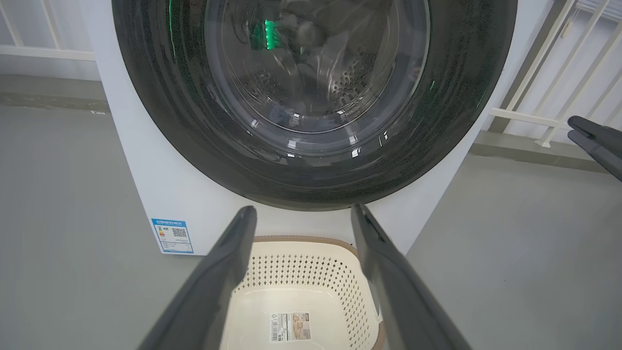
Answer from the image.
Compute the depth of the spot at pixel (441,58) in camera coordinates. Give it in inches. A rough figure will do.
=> 12
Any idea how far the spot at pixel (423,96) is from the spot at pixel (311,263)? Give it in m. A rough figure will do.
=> 0.38
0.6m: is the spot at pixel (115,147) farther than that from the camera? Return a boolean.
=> true
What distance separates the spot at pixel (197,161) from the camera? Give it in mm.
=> 353
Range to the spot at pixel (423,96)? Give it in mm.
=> 331
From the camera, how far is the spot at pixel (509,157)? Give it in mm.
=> 1204
